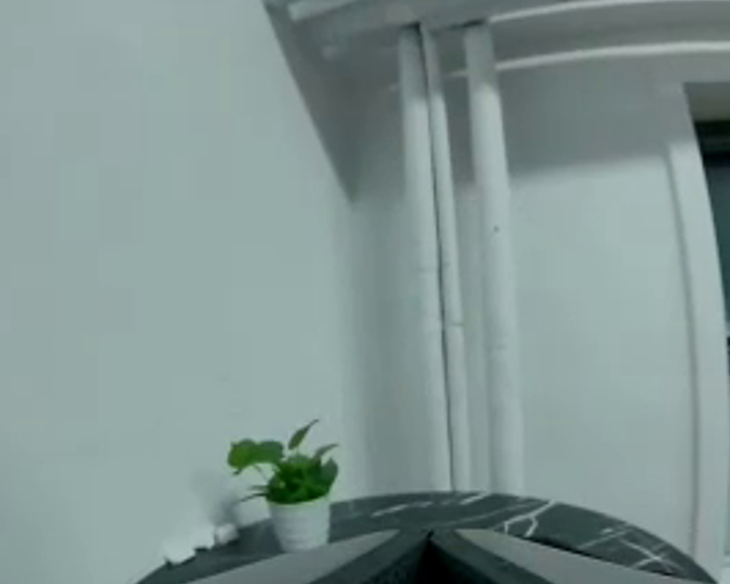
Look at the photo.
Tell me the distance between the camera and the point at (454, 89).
115.8 cm.
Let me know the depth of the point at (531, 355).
110.5 cm.
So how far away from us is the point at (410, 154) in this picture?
111.1 cm.
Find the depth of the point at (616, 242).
105.6 cm.
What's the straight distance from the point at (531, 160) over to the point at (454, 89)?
31.2 cm.
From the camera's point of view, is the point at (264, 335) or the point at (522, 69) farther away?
The point at (522, 69).
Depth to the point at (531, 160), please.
116.9 cm.
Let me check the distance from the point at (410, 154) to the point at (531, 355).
65.4 cm.
